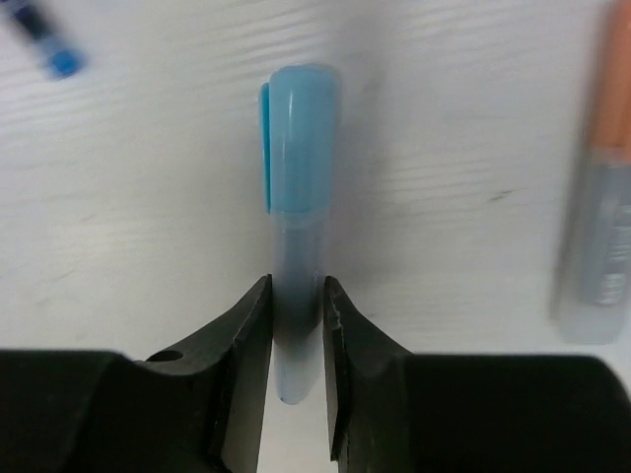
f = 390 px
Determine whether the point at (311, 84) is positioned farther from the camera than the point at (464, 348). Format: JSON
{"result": false}
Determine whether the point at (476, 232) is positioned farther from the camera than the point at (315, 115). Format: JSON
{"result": true}
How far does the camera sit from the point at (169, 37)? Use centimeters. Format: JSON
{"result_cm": 12.4}
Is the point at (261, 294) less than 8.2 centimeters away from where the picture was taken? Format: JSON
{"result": false}
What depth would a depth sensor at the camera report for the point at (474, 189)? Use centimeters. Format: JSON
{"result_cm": 13.9}
